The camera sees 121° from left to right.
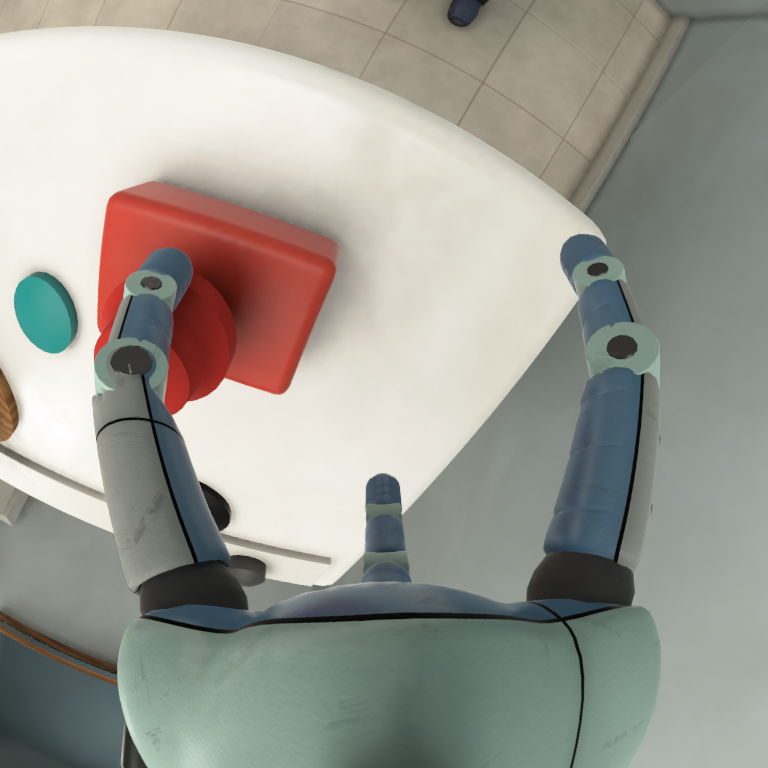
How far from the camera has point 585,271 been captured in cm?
9.1

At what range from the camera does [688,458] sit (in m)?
0.47

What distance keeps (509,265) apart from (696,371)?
575 mm

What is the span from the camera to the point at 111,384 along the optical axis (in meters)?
0.06

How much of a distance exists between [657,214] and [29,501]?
321.7cm

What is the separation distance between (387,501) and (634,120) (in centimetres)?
125.5

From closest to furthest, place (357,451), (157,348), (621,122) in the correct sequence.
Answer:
(157,348), (357,451), (621,122)

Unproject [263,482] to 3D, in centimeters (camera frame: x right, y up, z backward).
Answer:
(-11.8, -9.6, -33.3)

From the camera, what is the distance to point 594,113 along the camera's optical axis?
0.76 meters

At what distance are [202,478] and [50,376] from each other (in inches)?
7.30

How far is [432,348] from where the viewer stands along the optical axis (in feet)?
0.83

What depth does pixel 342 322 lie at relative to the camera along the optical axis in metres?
0.24

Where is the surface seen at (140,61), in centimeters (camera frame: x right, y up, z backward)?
(-14.0, 18.5, -11.4)

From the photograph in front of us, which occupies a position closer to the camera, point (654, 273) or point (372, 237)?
point (372, 237)

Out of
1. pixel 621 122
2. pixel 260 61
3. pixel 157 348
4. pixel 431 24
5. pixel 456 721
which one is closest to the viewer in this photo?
pixel 456 721

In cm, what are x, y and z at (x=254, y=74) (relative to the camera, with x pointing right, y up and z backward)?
(-7.0, 16.6, -13.6)

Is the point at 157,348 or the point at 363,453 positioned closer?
the point at 157,348

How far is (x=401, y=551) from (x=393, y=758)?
0.13 meters

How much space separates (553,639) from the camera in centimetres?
3.0

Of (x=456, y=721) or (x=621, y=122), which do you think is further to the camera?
(x=621, y=122)

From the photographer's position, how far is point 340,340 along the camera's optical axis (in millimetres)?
244

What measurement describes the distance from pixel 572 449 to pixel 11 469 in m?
0.60

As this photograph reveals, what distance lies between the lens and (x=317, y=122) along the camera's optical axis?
158 millimetres
